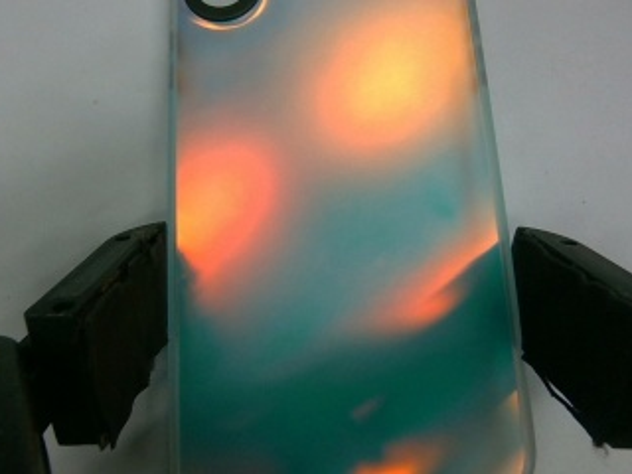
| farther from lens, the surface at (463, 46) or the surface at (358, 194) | the surface at (463, 46) |
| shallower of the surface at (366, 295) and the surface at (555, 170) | the surface at (366, 295) |
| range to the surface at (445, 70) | 9.7 cm |
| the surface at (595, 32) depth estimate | 11.4 cm |
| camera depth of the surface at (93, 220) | 9.9 cm |
